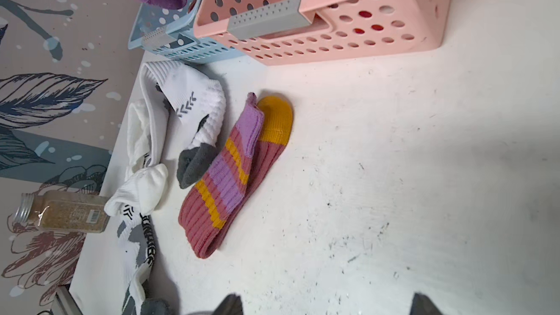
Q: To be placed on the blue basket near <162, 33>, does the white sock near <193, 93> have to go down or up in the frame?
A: up
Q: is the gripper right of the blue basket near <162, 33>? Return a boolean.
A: true
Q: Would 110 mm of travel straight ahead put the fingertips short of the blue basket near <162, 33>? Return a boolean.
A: true
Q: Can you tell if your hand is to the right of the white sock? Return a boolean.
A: true
